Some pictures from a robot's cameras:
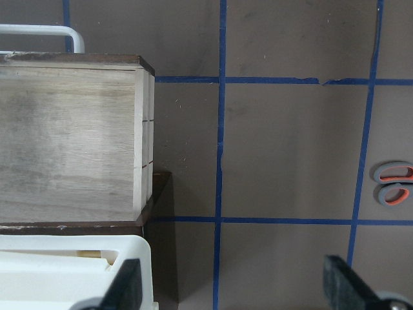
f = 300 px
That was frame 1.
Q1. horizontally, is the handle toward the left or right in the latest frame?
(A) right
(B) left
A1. (A)

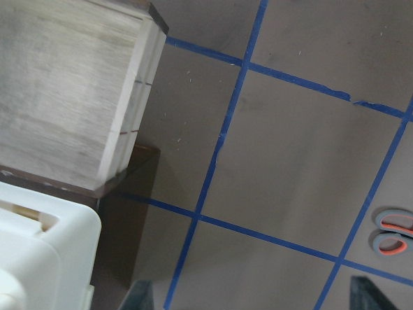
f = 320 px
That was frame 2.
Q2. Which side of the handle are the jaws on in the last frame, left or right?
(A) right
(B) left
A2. (B)

